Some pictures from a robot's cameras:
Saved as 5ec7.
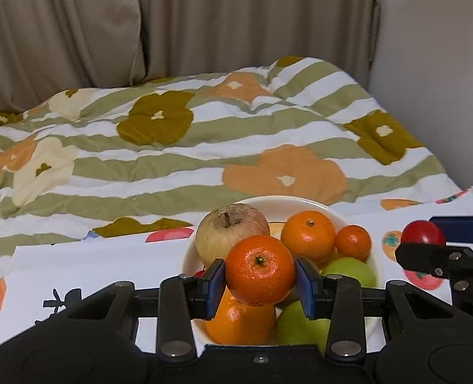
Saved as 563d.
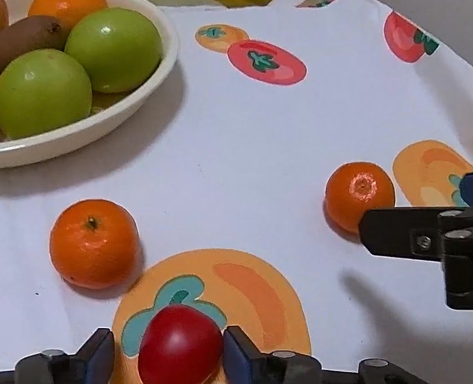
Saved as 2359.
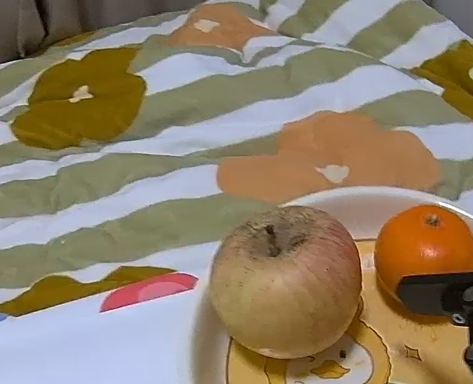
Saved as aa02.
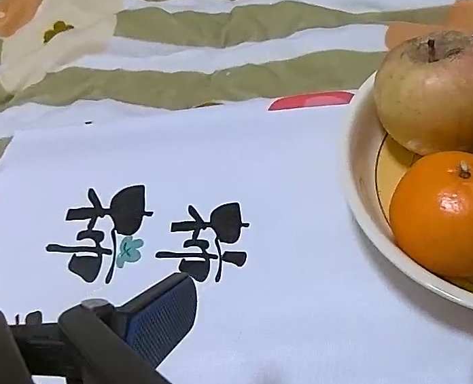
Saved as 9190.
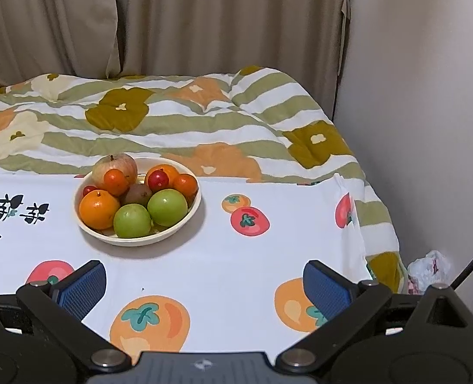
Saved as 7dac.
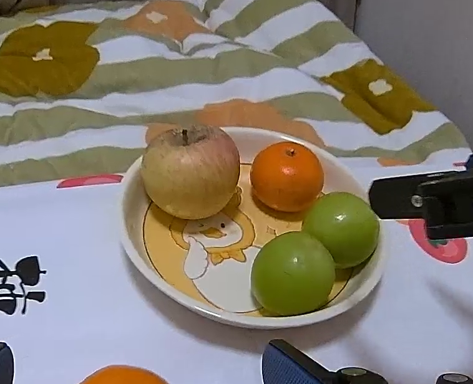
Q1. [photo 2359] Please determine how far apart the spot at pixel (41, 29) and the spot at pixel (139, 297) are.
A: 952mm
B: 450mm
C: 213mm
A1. A: 952mm

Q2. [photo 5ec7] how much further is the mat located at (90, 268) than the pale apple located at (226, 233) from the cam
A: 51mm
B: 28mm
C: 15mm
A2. A: 51mm

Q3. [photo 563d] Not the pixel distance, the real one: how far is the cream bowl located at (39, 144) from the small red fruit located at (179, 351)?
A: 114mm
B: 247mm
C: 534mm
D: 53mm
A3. A: 114mm

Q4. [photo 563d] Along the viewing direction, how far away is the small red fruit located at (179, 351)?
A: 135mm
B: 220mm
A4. A: 135mm

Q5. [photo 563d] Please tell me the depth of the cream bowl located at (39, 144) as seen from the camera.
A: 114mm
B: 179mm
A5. B: 179mm

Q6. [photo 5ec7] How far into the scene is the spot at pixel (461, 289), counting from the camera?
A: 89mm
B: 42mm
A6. A: 89mm

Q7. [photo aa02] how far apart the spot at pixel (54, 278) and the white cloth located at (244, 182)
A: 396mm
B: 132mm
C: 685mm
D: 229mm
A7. B: 132mm

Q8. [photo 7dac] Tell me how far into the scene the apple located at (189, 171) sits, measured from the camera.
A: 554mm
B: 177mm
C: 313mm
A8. C: 313mm

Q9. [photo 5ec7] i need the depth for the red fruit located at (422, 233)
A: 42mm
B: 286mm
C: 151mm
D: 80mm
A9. C: 151mm

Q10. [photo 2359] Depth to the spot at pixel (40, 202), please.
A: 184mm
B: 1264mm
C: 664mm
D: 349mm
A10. C: 664mm

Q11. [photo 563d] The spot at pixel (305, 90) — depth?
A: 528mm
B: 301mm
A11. B: 301mm

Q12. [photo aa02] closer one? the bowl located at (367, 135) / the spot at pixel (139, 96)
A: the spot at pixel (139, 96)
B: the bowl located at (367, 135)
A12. B: the bowl located at (367, 135)

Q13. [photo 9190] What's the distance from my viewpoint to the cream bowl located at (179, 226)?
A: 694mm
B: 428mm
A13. B: 428mm

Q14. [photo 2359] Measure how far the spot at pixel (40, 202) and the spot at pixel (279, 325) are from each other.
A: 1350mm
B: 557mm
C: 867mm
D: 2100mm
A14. B: 557mm

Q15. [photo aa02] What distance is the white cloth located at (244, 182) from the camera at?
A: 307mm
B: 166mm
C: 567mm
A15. A: 307mm

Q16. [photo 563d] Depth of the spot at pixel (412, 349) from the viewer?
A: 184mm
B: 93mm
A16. A: 184mm

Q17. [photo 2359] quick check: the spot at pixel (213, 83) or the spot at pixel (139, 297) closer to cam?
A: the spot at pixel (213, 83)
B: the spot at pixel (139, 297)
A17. B: the spot at pixel (139, 297)

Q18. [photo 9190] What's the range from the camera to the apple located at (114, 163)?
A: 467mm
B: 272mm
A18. A: 467mm

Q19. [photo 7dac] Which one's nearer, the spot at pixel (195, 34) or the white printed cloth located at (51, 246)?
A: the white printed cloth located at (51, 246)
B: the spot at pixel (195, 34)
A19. A: the white printed cloth located at (51, 246)

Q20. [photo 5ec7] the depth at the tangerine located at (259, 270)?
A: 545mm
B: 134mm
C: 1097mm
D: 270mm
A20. B: 134mm

